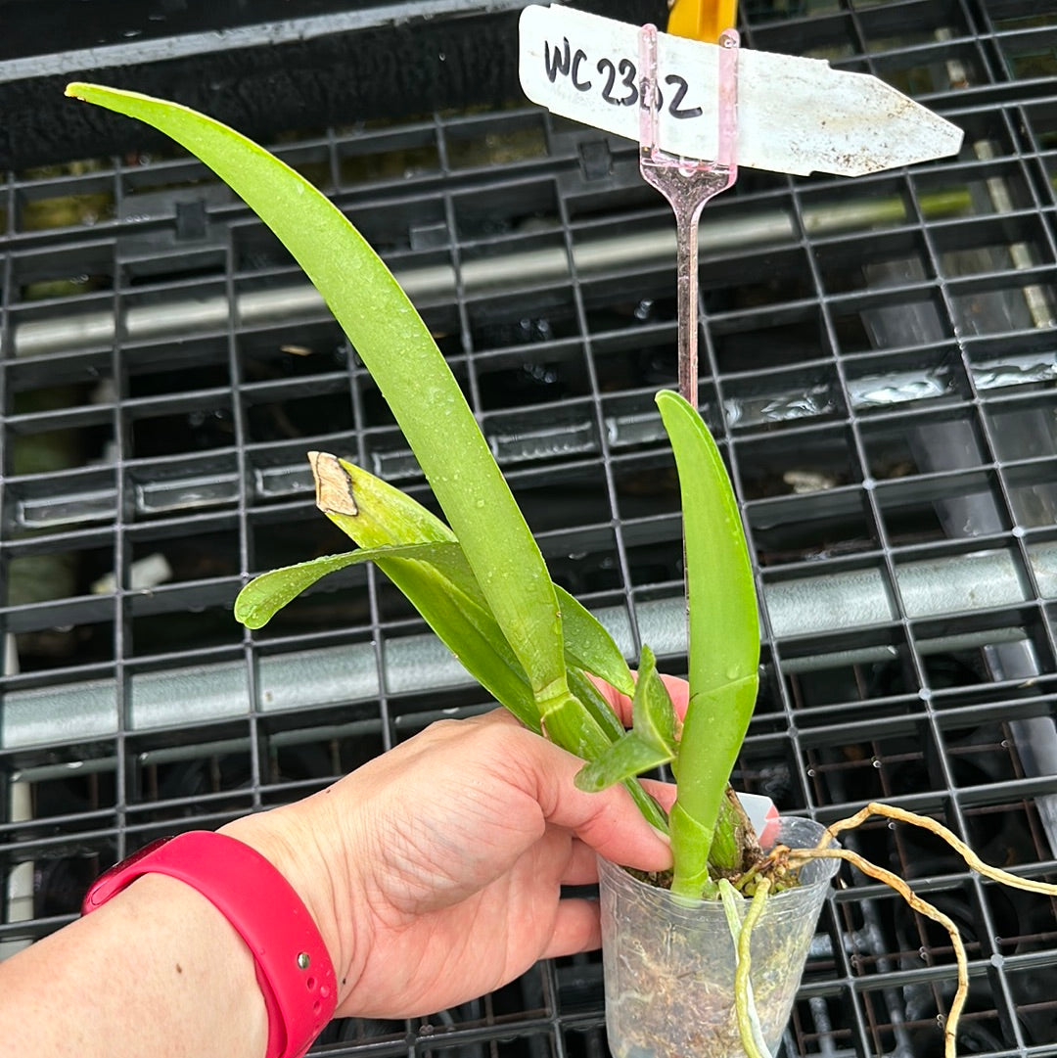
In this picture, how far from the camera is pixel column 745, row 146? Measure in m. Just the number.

0.471

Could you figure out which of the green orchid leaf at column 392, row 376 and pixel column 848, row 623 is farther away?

pixel column 848, row 623

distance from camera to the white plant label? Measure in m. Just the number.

0.465

